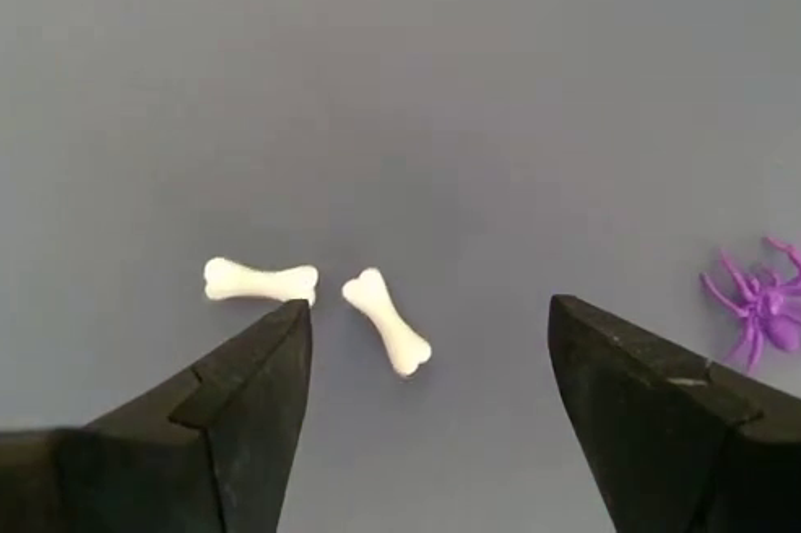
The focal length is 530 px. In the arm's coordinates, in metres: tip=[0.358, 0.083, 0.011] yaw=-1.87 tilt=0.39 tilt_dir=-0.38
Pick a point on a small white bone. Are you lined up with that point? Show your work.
Small white bone: at (368, 296)
Spot straight below the gripper: (422, 323)
Error right in the picture: about -0.013 m
Error up in the picture: about 0.007 m
Picture right, in the arm's axes = (cos(yaw), sin(yaw)) = (cos(-1.87), sin(-1.87)) = (-0.295, -0.956)
Picture up, in the arm's axes = (-sin(yaw), cos(yaw)) = (0.956, -0.295)
Move = error right * picture right + error up * picture up = -0.013 * (-0.295, -0.956) + 0.007 * (0.956, -0.295) = (0.011, 0.010) m
Target = tip + move = (0.358, 0.083) + (0.011, 0.010) = (0.369, 0.093) m
Length of the move = sqrt(0.011^2 + 0.010^2) = 0.015 m
Lined up (within 0.02 m)? 0.015 < 0.02, so yes
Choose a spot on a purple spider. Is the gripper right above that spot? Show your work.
Purple spider: at (779, 319)
Spot straight below the gripper: (422, 323)
Error right in the picture: about 0.086 m
Error up in the picture: about 0.000 m
Picture right, in the arm's axes = (cos(yaw), sin(yaw)) = (cos(-1.87), sin(-1.87)) = (-0.295, -0.956)
Picture up, in the arm's axes = (-sin(yaw), cos(yaw)) = (0.956, -0.295)
Move = error right * picture right + error up * picture up = 0.086 * (-0.295, -0.956) + 0.000 * (0.956, -0.295) = (-0.025, -0.082) m
Target = tip + move = (0.358, 0.083) + (-0.025, -0.082) = (0.333, 0.001) m
Length of the move = sqrt((-0.025)^2 + (-0.082)^2) = 0.086 m
Lined up (within 0.02 m)? 0.086 >= 0.02, so no
